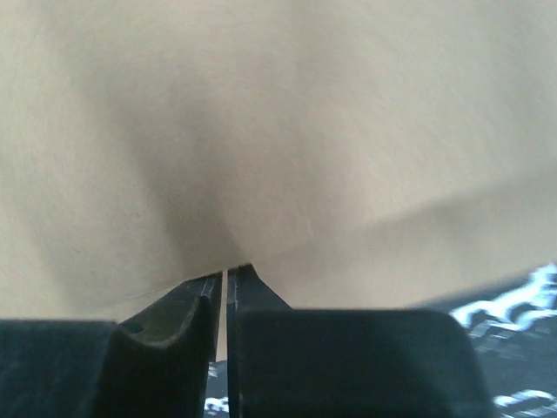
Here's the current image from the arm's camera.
Prompt: Find the distance between the spot at pixel [513, 113] and the camera.
(A) 0.148 meters (B) 0.323 meters
Response: A

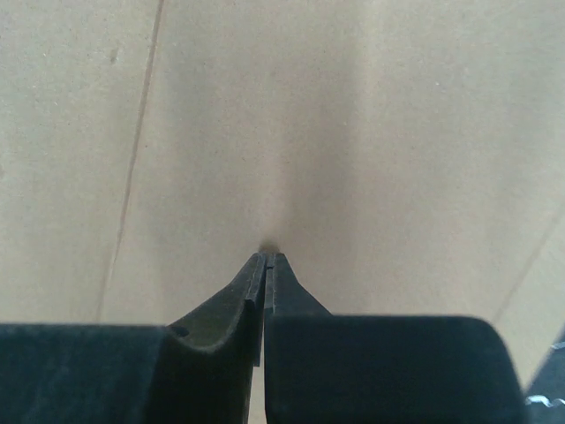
Prompt: Find the distance between the spot at pixel [260, 40] and the camera.
(A) 0.044 meters (B) 0.371 meters (C) 0.090 meters (D) 0.182 meters
Response: D

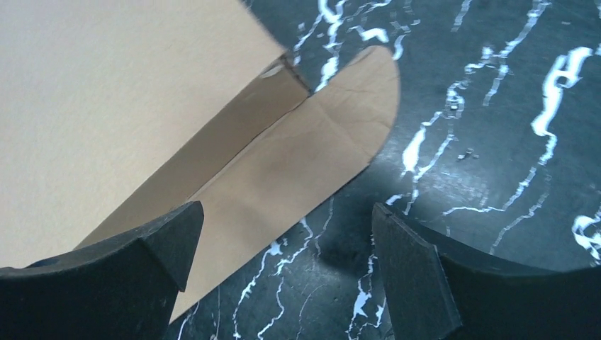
Prompt: Find the distance between the spot at pixel [327, 264] and the camera.
(A) 0.200 meters (B) 0.126 meters
Response: A

